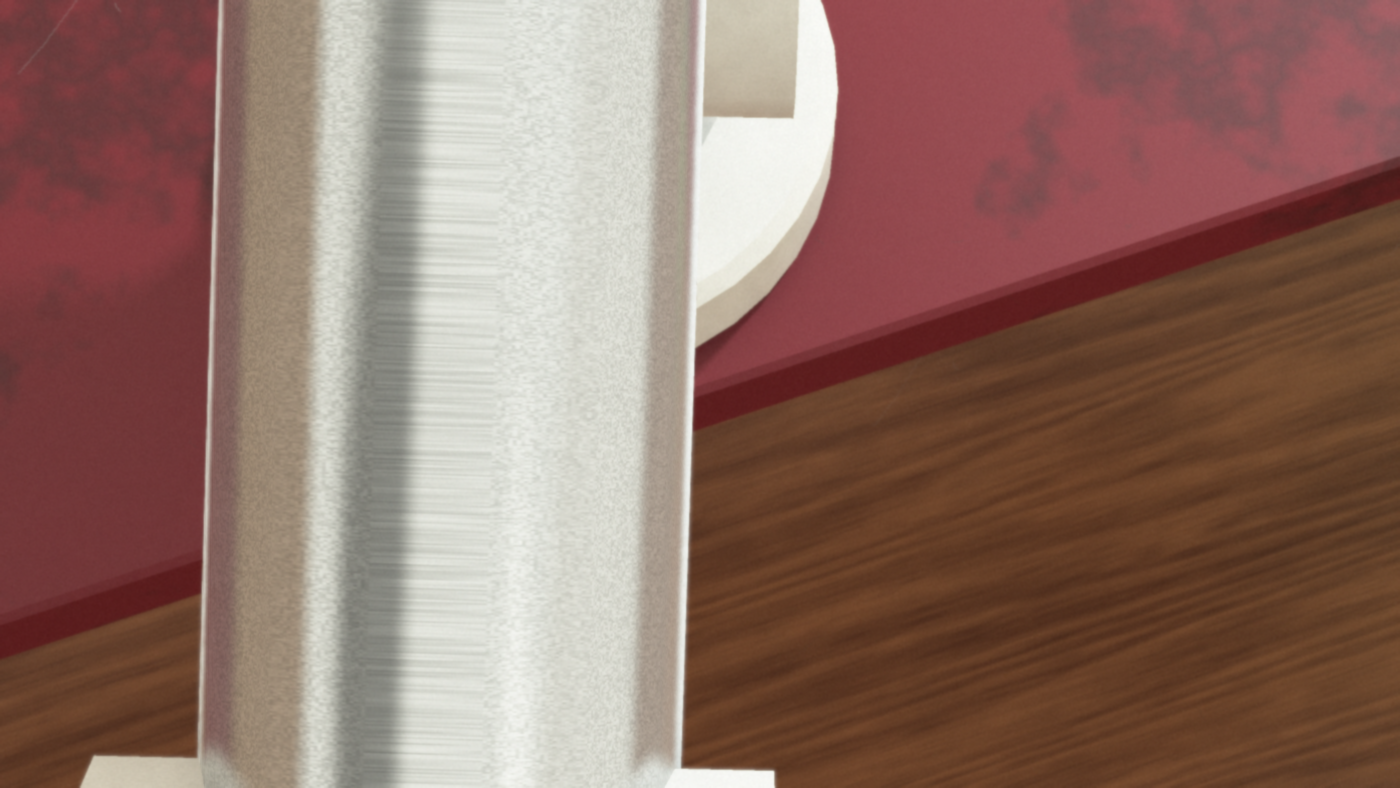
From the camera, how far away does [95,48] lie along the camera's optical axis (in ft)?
2.971

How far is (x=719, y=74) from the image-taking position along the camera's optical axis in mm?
740

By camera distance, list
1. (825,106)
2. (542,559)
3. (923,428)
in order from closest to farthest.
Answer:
(542,559) → (825,106) → (923,428)

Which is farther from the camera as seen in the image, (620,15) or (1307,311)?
(1307,311)

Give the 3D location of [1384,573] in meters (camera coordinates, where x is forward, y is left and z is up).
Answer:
(1.723, -0.335, -0.088)

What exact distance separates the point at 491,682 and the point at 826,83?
1.155ft

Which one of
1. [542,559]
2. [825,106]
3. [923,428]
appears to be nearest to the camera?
[542,559]

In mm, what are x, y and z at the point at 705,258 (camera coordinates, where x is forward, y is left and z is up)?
(848, -1, 33)

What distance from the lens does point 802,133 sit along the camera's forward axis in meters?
0.859

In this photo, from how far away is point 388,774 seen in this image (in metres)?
0.539

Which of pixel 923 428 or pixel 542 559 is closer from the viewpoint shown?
pixel 542 559

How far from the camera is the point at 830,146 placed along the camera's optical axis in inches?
34.11

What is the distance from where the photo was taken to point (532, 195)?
53.9 cm

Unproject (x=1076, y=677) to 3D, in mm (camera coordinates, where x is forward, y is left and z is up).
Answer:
(1707, -182, -137)

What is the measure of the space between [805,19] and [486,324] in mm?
347

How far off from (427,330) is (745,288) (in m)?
0.327

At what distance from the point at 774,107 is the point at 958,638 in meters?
0.980

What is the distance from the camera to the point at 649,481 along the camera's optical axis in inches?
21.91

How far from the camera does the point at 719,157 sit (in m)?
0.857

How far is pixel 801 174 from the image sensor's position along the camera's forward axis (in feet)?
2.807

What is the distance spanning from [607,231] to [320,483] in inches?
2.32

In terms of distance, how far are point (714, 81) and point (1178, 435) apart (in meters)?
1.036
